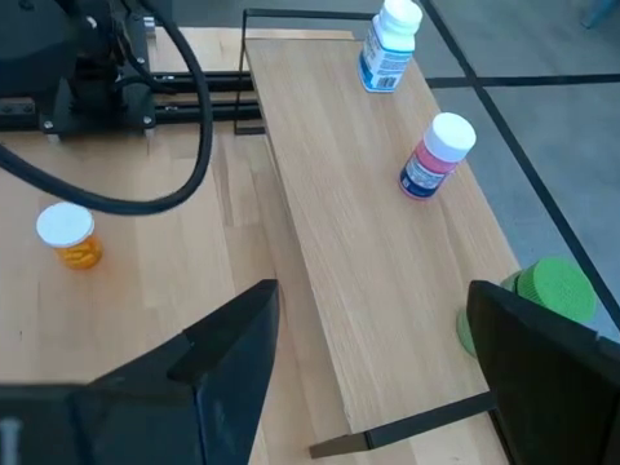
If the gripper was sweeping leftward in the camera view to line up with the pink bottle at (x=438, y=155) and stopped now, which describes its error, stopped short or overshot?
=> overshot
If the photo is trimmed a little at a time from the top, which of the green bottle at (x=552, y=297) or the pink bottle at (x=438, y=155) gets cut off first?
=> the pink bottle
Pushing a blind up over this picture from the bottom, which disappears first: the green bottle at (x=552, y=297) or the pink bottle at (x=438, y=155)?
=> the green bottle
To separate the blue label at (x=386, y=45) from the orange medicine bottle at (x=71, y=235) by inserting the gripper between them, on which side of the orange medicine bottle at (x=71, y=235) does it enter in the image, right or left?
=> right
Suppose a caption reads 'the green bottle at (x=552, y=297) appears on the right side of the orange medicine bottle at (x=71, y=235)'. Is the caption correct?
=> yes
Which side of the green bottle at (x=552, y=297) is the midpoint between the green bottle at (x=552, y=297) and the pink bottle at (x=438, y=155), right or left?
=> left
